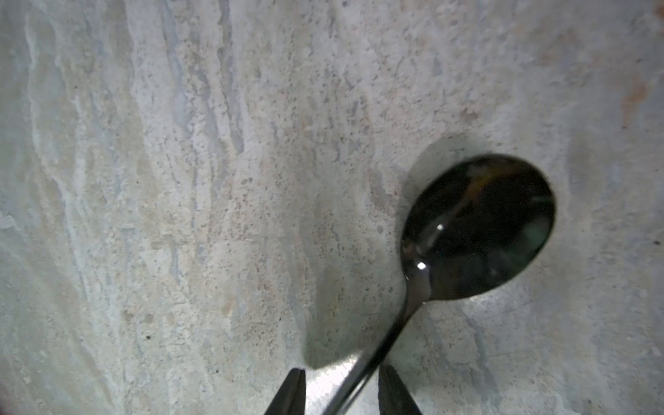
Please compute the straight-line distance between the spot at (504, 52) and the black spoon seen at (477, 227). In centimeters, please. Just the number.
5.1
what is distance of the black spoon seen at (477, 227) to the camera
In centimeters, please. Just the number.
7.2
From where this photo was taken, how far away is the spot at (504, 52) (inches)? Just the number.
2.8
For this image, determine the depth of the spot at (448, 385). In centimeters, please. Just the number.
9.4
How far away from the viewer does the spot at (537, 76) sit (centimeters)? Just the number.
7.3
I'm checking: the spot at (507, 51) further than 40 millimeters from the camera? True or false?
true
